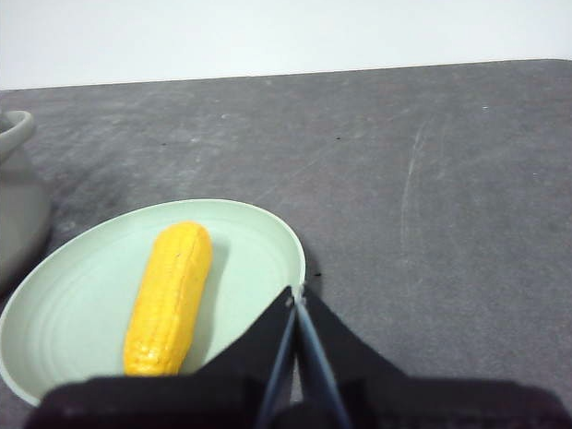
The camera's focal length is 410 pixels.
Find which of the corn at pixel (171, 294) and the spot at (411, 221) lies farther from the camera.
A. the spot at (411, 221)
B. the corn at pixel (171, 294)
A
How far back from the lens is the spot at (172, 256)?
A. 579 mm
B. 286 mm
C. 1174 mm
B
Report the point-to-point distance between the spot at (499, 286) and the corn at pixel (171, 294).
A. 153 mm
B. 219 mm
B
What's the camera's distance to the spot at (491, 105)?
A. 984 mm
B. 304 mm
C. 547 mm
C
